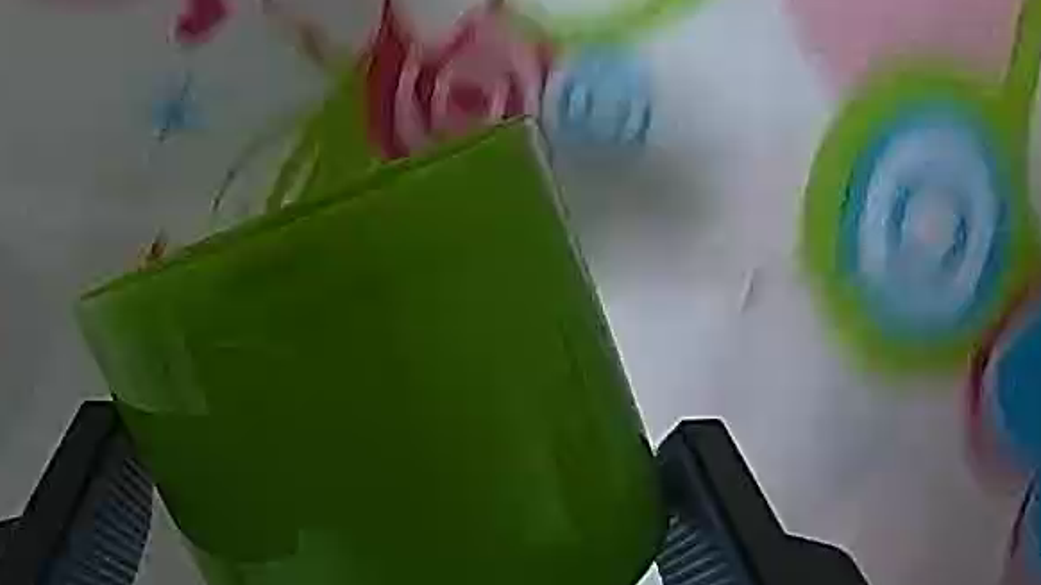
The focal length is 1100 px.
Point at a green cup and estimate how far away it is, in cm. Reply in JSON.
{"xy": [383, 421], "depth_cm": 9.1}
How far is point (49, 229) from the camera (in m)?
0.157
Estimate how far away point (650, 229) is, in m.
0.168
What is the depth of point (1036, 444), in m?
0.179
